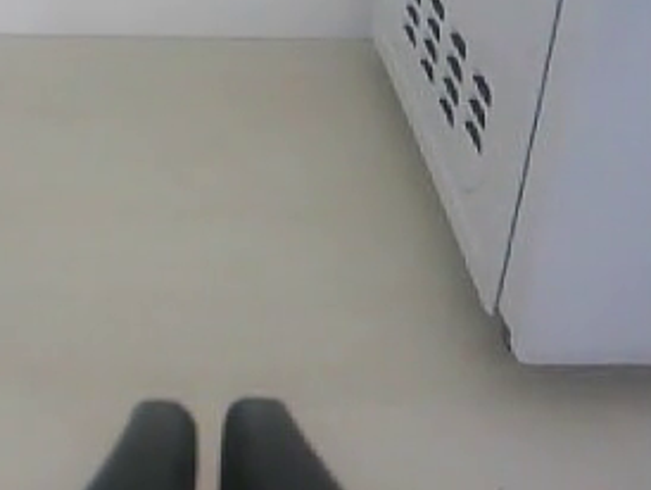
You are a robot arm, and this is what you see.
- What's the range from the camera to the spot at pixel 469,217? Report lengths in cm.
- 44.6 cm
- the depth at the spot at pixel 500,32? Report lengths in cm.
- 41.2 cm
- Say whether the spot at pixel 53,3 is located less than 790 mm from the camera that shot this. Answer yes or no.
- yes
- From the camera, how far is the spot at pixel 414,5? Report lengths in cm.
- 53.2 cm
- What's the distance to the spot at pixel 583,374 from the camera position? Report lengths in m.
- 0.431 m
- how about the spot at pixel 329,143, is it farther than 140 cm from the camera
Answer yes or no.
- no
